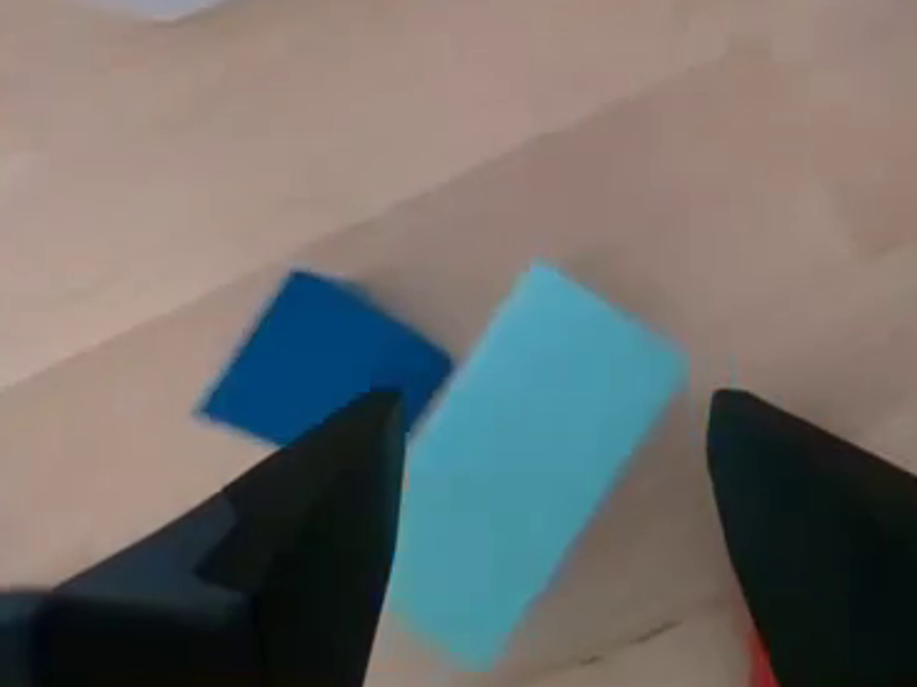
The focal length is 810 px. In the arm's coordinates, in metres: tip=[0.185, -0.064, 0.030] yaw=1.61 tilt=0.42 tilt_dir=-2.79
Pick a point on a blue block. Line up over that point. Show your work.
Blue block: pixel (331, 321)
Going straight down, the gripper lands at: (572, 379)
Gap right in the picture ≈ -0.041 m
Gap up in the picture ≈ 0.011 m
Picture right, in the arm's axes = (cos(yaw), sin(yaw)) = (cos(1.61), sin(1.61)) = (-0.039, 0.999)
Picture up, in the arm's axes = (-sin(yaw), cos(yaw)) = (-0.999, -0.039)
Move = gap right × picture right + gap up × picture up = -0.041 × (-0.039, 0.999) + 0.011 × (-0.999, -0.039) = (-0.009, -0.041) m
New position = tip + move = (0.185, -0.064) + (-0.009, -0.041) = (0.176, -0.105) m
Distance to move = √((-0.009)² + (-0.041)²) = 0.042 m
Already lined up (within 0.02 m)? 0.042 ≥ 0.02, so no
